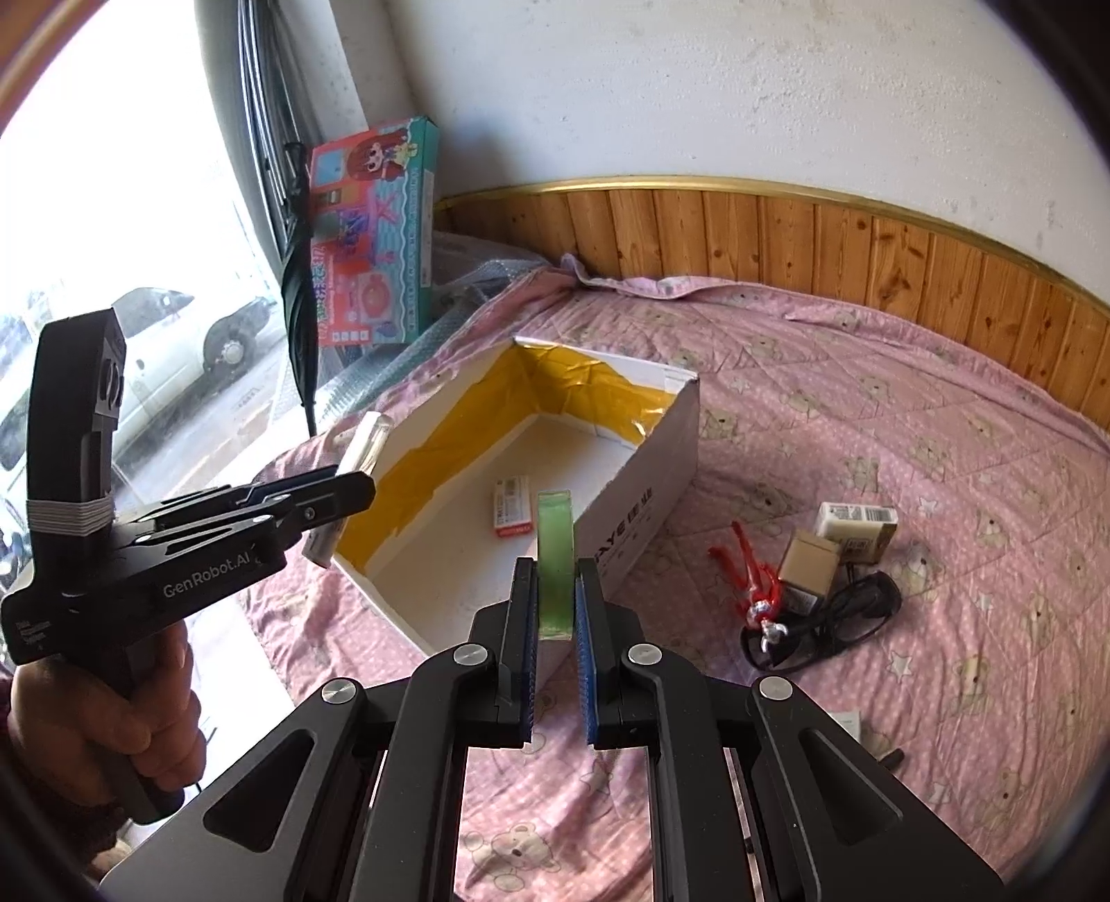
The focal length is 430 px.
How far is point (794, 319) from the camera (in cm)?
57.6
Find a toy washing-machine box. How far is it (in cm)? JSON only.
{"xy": [375, 236], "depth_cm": 72.9}
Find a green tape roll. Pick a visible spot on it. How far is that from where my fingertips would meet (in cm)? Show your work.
Where the fingertips would meet: at (553, 577), depth ≈ 12.9 cm
Green tape roll: at (553, 549), depth ≈ 11.9 cm
Ahead = object depth - fingertip depth = 11.9 - 12.9 = -1.0 cm
Right of the fingertips ≈ 0.0 cm
Down from the fingertips ≈ -1.1 cm
Distance = √(ahead² + right² + down²) = √((-1.0)² + 0.0² + (-1.1)²) = 1.5 cm
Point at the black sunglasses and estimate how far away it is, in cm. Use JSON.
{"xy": [840, 625], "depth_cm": 26.4}
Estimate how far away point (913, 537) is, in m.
0.30
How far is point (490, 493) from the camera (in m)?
0.47
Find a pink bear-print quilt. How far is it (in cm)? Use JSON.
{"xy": [902, 431], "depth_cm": 39.3}
